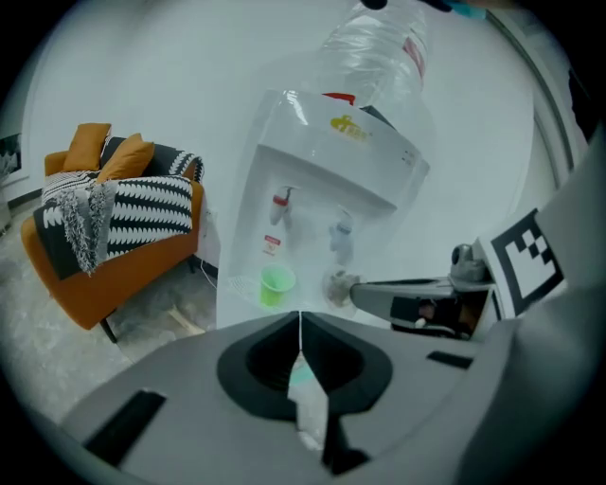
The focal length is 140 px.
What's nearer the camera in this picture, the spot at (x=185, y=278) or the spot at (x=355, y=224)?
the spot at (x=355, y=224)
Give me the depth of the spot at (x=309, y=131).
around 181 millimetres
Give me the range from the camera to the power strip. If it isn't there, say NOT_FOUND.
NOT_FOUND
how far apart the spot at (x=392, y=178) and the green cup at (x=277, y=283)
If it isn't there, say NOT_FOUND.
around 298 millimetres
